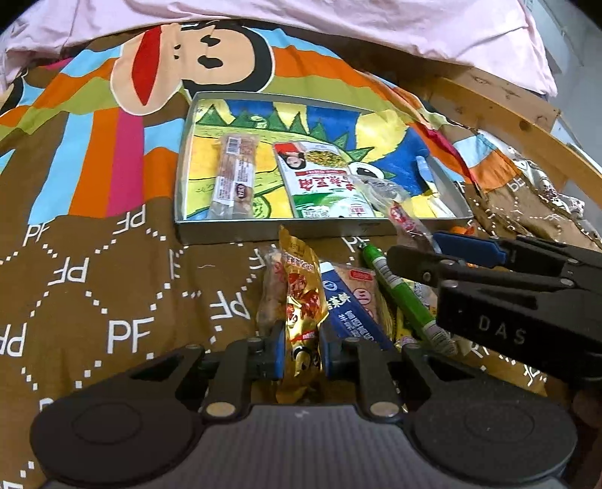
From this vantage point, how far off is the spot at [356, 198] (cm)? It's 31.5 centimetres away.
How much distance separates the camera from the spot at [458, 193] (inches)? I'd say 13.5 inches.
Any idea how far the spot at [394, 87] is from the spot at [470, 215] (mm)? approx 442 millimetres
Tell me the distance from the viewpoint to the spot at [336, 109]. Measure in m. I'd say 0.416 metres.
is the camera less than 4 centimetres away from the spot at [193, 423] no
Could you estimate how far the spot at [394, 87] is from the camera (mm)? Roughly 563 millimetres.
